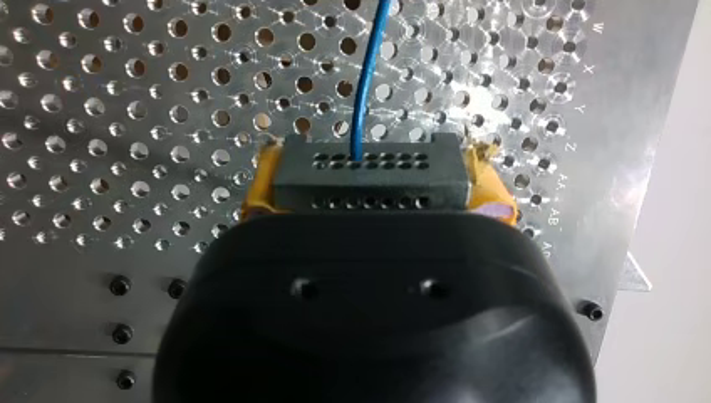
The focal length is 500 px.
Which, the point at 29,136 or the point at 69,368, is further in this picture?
the point at 69,368

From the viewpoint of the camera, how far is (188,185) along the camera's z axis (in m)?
0.261

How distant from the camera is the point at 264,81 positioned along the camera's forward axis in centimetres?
24.9

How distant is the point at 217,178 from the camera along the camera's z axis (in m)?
0.261

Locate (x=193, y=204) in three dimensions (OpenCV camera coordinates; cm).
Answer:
(-8.4, -0.1, 26.4)

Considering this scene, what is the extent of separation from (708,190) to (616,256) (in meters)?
0.074

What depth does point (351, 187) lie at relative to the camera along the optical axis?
11.2 centimetres

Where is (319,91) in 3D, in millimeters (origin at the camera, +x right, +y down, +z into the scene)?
(-17, -57, 251)

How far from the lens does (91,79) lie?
0.241m

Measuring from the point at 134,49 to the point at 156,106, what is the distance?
2.7 cm

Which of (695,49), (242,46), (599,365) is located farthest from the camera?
(599,365)

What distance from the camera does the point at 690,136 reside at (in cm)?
29.2

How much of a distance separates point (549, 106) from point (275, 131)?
142 mm

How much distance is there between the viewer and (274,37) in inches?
9.49

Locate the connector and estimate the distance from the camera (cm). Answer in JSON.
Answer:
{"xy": [369, 172], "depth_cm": 11.5}

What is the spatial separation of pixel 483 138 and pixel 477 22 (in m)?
0.058

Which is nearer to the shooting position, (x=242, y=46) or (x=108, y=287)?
(x=242, y=46)

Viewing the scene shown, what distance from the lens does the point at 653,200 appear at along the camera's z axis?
0.304m
